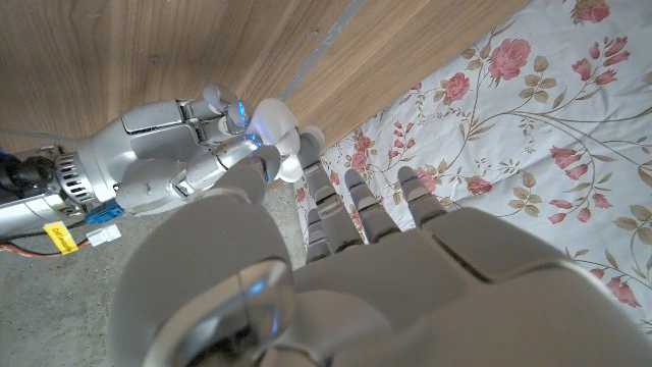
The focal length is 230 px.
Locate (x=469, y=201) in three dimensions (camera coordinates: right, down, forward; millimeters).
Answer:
(308, 24, 470)

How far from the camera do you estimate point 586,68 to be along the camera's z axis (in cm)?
34.3

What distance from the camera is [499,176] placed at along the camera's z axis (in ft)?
1.413

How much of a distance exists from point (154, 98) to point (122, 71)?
58 mm

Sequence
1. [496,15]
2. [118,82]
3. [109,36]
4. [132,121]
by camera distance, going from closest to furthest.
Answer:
1. [132,121]
2. [109,36]
3. [118,82]
4. [496,15]

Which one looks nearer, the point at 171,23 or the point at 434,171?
the point at 171,23

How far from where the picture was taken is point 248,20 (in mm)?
311

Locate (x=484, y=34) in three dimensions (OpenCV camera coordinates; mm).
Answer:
(314, -272, 433)

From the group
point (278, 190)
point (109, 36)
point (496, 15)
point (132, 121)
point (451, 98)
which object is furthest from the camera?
point (278, 190)

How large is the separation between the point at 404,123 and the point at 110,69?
570 millimetres

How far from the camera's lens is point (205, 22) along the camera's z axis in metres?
0.301

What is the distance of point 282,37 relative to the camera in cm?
34.5

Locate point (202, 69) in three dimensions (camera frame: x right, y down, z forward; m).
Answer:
(-0.191, -0.176, 0.364)

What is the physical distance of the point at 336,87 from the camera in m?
0.472

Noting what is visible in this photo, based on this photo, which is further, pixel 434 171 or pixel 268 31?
pixel 434 171

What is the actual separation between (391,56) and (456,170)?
25.8 cm

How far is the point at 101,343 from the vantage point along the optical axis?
0.536 metres

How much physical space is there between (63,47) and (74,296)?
53.7cm

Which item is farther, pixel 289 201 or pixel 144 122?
pixel 289 201

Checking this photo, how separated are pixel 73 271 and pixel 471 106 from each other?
38.25 inches

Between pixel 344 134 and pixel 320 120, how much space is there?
11.2cm

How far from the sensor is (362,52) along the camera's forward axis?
15.93 inches

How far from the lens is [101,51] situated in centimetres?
30.3
